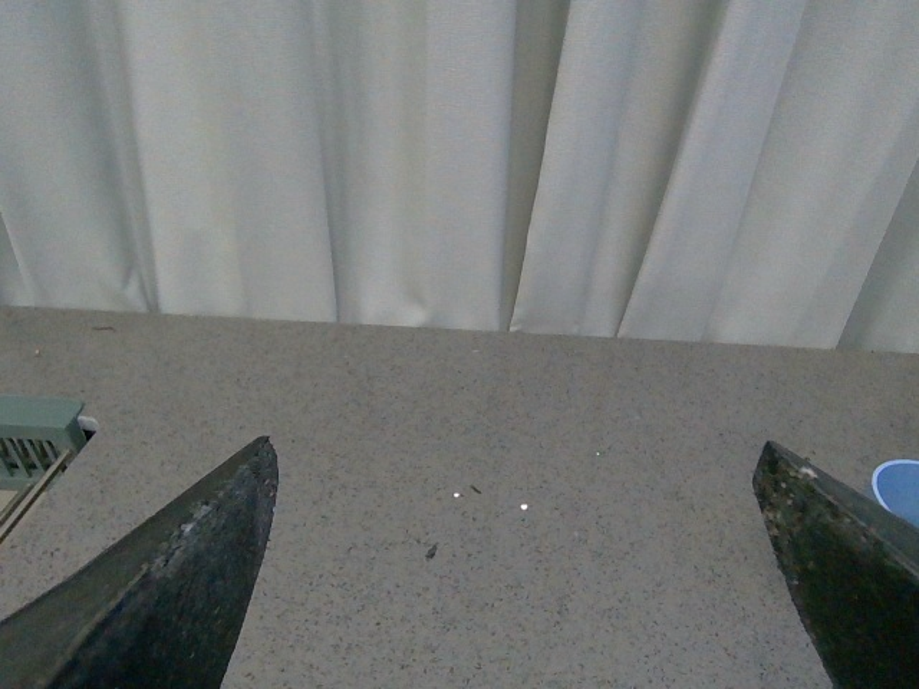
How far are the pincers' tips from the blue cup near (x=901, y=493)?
roughly 391 millimetres
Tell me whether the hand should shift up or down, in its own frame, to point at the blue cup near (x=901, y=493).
down
